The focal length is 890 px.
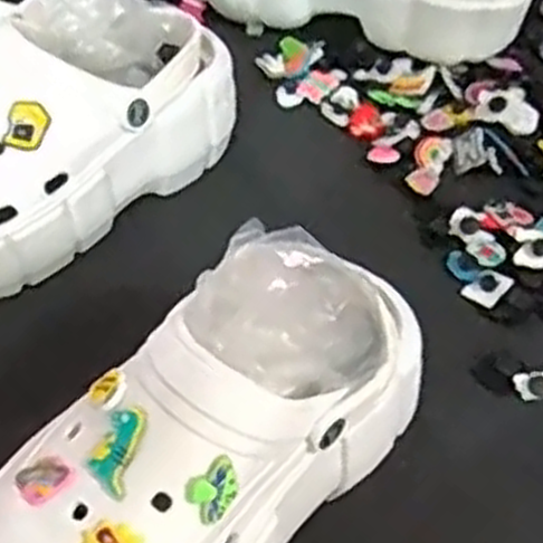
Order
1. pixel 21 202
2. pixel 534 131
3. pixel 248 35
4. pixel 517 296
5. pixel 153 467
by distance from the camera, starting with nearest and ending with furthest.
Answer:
pixel 153 467 < pixel 21 202 < pixel 517 296 < pixel 534 131 < pixel 248 35

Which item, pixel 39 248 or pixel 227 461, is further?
pixel 39 248

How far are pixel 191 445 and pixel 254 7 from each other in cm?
43.6

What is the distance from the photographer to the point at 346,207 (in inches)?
23.08

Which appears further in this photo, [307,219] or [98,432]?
[307,219]

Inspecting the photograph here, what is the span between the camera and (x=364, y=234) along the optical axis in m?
0.57

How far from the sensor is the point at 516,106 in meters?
0.64

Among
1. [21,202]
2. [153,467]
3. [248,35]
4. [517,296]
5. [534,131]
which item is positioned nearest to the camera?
[153,467]

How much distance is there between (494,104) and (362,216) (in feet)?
0.44

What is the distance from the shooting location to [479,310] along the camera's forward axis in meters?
0.54

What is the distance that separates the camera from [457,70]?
0.67m

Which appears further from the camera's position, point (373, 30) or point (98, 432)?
point (373, 30)

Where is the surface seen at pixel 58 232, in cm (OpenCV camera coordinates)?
(-12.5, -2.3, 51.7)

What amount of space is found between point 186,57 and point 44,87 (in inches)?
3.76

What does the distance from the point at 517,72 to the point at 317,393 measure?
380 mm

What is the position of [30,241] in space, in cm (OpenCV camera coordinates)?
(-13.8, -1.7, 50.4)

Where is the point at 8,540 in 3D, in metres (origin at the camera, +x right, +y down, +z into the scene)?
(-0.103, 0.106, 0.335)

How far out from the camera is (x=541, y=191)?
1.970ft

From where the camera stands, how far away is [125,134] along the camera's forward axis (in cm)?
52.4

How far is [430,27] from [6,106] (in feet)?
1.02

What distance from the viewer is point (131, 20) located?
528mm

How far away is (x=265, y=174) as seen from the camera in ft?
1.99

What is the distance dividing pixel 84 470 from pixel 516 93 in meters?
0.44
